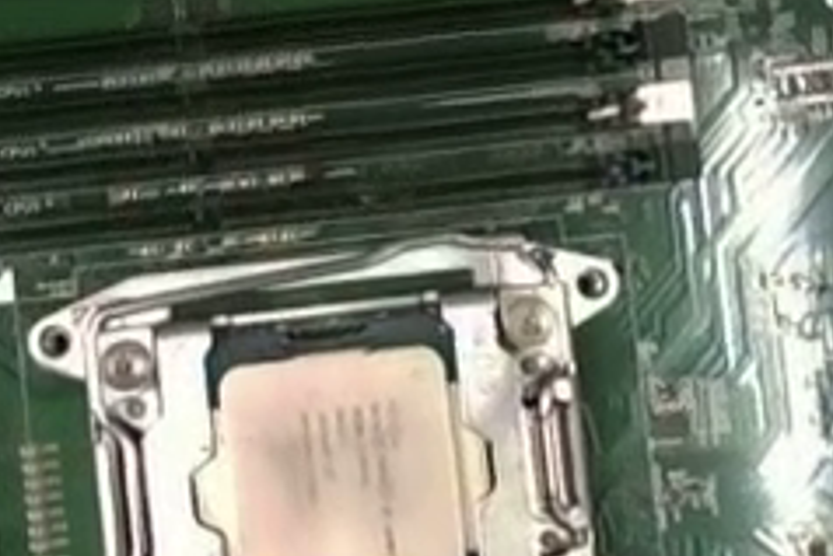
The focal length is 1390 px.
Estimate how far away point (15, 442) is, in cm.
24.2
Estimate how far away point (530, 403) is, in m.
0.24
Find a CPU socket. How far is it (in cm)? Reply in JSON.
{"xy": [344, 459], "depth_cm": 23.5}
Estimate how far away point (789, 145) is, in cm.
24.8
